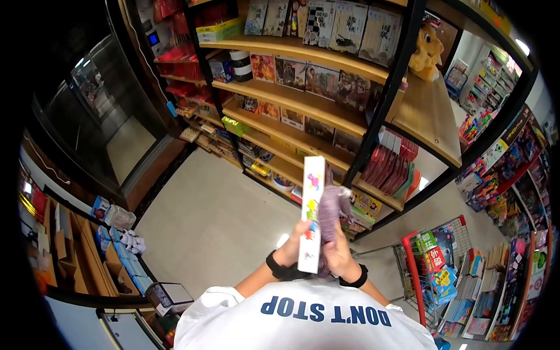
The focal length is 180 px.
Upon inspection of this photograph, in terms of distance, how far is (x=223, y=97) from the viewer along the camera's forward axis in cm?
102.5

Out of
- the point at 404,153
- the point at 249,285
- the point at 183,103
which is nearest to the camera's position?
the point at 249,285

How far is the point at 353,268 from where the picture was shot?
31.1 cm

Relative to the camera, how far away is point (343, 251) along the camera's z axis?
0.299 m

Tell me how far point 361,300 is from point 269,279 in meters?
0.189

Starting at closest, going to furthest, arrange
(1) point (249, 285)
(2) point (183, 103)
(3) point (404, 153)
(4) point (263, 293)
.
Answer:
(4) point (263, 293) → (1) point (249, 285) → (3) point (404, 153) → (2) point (183, 103)

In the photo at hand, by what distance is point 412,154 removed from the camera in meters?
0.676

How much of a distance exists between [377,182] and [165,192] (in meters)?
1.854

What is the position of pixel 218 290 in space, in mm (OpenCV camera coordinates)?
(-165, 241, 329)

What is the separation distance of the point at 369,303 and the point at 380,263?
4.159 feet

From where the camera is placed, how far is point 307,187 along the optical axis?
0.307 meters

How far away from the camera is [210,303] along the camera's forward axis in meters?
0.279

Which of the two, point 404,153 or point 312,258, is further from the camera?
point 404,153

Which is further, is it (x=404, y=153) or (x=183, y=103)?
(x=183, y=103)

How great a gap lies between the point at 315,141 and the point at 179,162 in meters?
1.641

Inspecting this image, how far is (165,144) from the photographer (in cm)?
186.4

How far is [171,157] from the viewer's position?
1768 millimetres

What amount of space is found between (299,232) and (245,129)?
98.5 centimetres

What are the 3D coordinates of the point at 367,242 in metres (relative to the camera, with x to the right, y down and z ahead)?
(0.661, 0.513, 1.410)

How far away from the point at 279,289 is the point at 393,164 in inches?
21.97

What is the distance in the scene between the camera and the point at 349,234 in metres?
1.319

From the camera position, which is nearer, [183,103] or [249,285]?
[249,285]

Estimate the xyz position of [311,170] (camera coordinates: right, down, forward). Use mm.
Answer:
(34, -25, 312)
